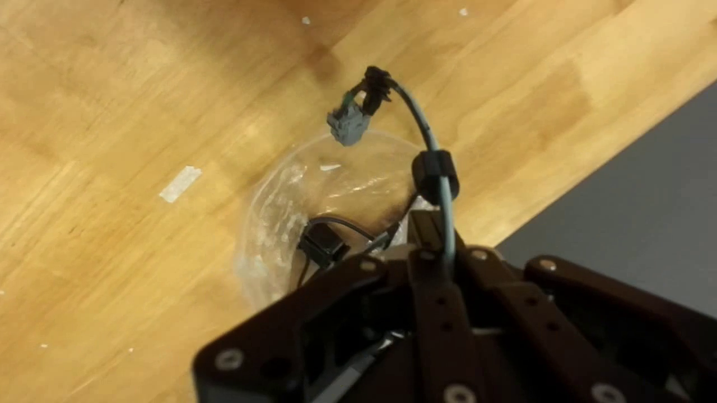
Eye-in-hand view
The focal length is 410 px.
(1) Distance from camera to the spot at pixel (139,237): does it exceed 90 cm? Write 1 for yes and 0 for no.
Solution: 0
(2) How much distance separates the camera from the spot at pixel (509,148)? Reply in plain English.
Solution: The range from the camera to the spot at pixel (509,148) is 42.3 cm.
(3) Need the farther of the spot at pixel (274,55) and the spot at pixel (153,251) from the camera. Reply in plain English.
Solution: Looking at the spot at pixel (274,55) and the spot at pixel (153,251), the one further back is the spot at pixel (153,251).
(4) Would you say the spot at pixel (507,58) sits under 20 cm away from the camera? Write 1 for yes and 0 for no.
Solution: 0
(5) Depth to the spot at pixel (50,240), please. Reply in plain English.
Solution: The distance between the lens and the spot at pixel (50,240) is 35.5 cm.
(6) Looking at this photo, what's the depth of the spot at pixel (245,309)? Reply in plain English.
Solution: From the viewpoint of this photo, the spot at pixel (245,309) is 44.9 cm away.
